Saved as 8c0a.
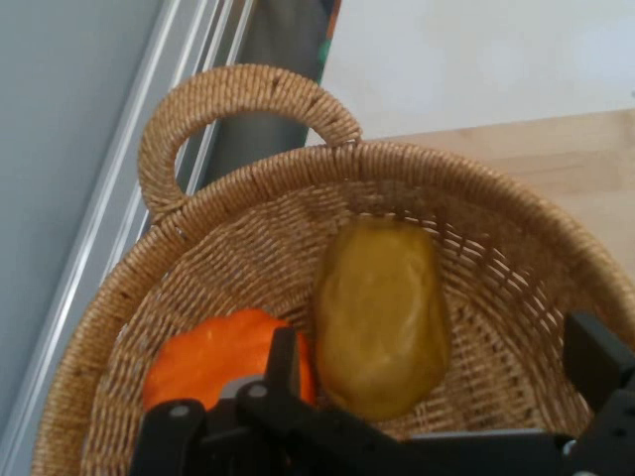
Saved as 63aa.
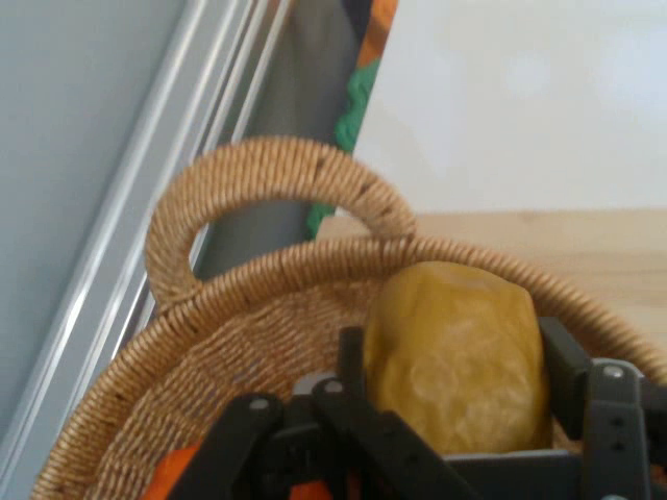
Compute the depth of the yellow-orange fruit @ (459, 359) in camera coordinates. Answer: 15.0 centimetres
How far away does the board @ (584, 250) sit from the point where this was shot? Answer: 29.1 centimetres
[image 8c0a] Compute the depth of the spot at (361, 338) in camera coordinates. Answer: 24.5 centimetres
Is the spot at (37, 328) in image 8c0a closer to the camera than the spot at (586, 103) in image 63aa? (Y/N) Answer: N
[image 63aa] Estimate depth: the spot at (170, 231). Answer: 22.8 centimetres
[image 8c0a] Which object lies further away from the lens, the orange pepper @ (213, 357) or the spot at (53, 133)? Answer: the spot at (53, 133)
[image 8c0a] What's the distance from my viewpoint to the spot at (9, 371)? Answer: 44.5 centimetres
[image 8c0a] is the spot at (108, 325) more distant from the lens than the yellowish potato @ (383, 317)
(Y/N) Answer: Y
